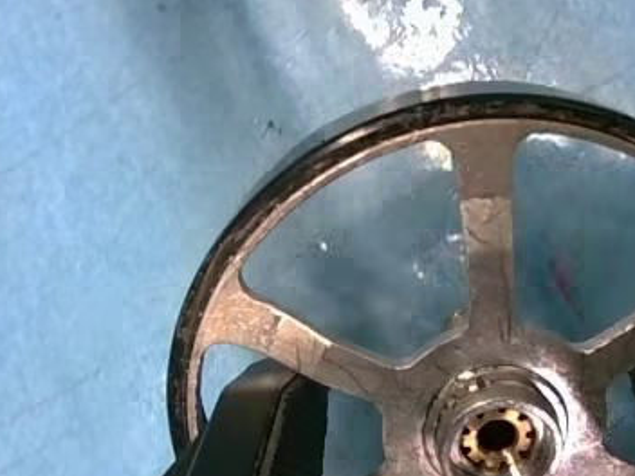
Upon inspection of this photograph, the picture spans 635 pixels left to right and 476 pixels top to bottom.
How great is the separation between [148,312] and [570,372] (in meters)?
0.086

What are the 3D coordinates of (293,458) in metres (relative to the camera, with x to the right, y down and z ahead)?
(-0.002, 0.025, 0.079)

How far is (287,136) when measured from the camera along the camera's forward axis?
0.445ft

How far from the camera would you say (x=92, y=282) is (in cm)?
14.8

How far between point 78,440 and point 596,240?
0.109 m

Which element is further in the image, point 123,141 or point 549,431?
point 123,141

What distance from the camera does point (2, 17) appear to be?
15.0 cm

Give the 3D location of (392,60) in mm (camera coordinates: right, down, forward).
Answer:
(14, -31, 128)

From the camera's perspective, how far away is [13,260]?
152 millimetres

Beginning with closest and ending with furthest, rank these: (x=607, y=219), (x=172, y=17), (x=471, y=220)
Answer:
(x=471, y=220) < (x=607, y=219) < (x=172, y=17)

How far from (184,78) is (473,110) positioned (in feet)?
0.248

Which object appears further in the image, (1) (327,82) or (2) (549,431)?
(1) (327,82)

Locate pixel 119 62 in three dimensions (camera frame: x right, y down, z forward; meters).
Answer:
(-0.037, -0.034, 0.144)

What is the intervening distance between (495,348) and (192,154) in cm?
7.7

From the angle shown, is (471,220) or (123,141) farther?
(123,141)

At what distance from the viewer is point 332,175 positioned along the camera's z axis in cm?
8.5

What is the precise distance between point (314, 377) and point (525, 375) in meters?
0.027

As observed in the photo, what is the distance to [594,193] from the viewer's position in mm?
118

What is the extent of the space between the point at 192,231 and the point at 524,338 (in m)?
0.075

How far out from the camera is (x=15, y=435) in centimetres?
15.4

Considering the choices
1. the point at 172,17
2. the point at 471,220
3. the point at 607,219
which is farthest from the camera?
the point at 172,17

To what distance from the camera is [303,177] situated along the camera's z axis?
0.278 feet

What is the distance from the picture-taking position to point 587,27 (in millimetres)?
118
